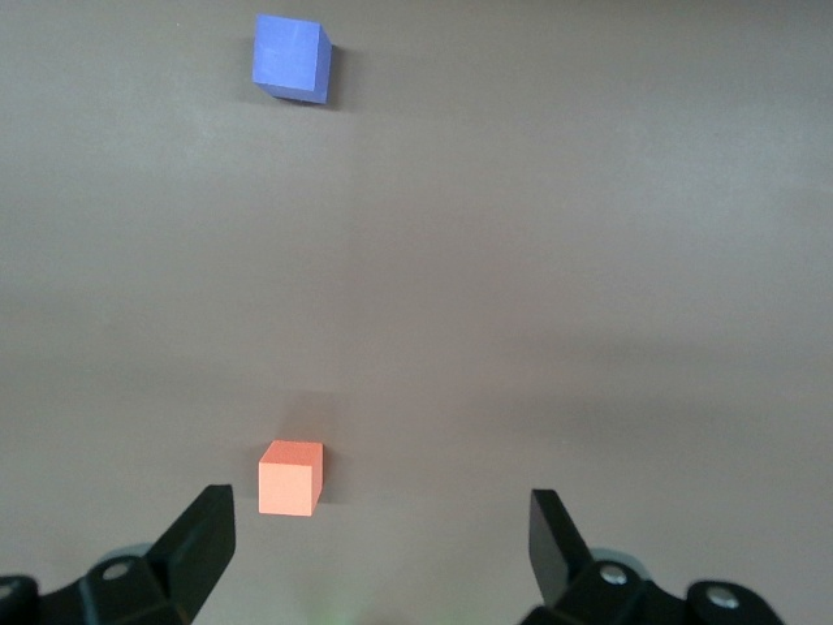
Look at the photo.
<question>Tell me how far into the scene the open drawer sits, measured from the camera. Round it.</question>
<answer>Not in the image</answer>
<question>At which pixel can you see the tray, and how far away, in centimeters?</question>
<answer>Not visible</answer>
<question>Before I do anything, I need to know how wide the orange block is. Round it.</question>
<answer>About 7 cm</answer>
<question>Tell me the distance from the viewpoint to the purple block. Round it.</question>
<answer>About 47 cm</answer>
